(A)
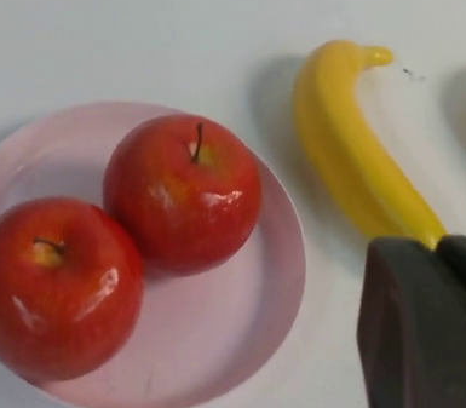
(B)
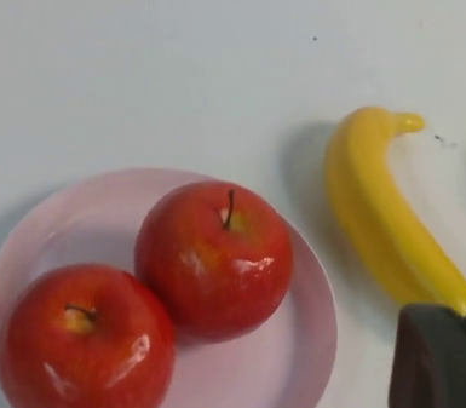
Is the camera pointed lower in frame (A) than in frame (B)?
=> Yes
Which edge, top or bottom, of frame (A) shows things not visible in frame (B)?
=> Bottom
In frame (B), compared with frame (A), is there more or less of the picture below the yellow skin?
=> Less
